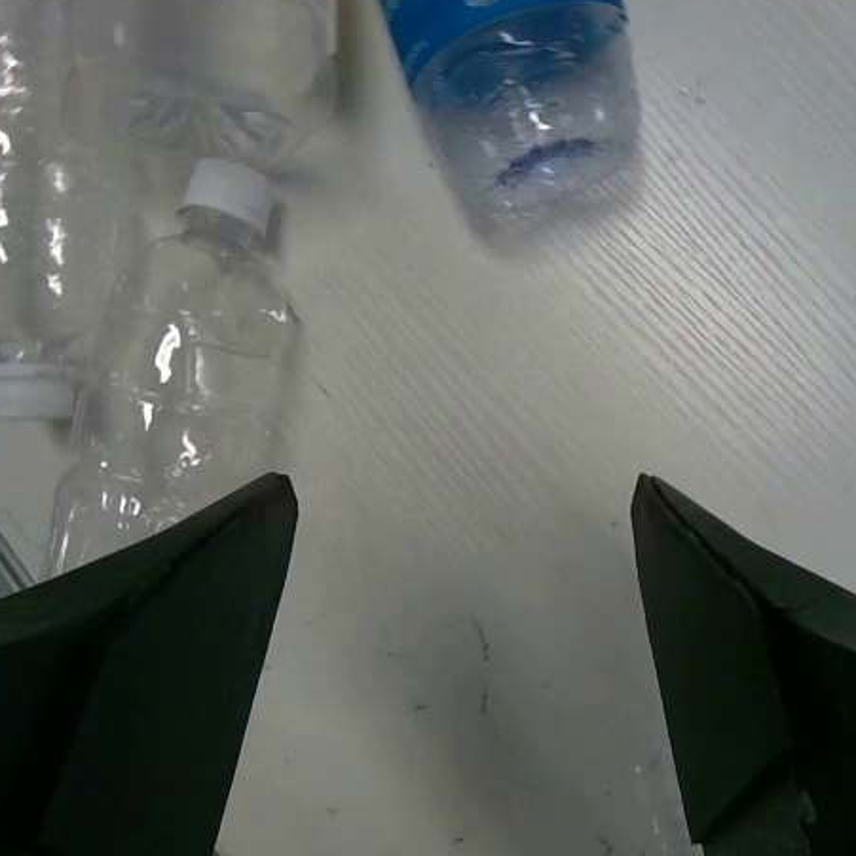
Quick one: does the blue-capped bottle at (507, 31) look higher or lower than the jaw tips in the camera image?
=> The blue-capped bottle at (507, 31) is higher in the camera image.
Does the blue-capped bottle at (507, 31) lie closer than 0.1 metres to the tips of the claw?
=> No
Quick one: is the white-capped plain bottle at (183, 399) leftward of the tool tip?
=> Yes
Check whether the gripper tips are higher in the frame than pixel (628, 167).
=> No.
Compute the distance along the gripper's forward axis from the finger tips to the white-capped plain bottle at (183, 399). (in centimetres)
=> That'd be 10.0 centimetres.
